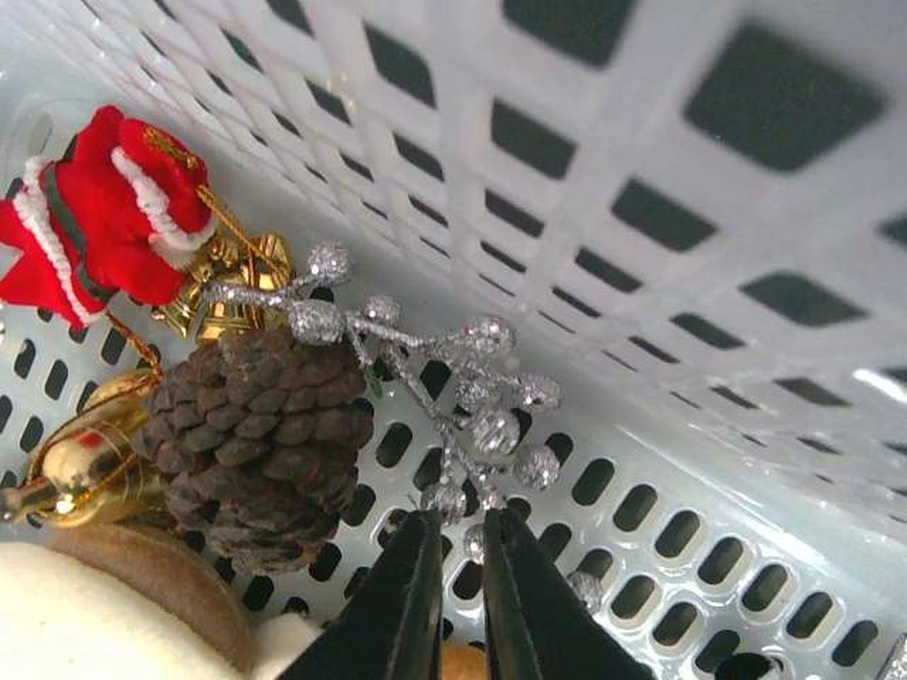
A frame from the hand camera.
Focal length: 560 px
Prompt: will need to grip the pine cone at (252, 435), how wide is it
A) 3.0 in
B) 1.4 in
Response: B)

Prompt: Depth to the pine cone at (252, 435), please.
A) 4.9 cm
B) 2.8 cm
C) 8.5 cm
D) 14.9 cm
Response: C)

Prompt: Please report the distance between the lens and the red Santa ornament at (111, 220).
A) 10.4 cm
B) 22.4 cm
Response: A)

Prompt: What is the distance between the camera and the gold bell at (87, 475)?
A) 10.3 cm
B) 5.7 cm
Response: A)

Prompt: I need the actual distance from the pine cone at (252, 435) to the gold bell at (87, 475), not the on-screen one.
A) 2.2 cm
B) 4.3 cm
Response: B)

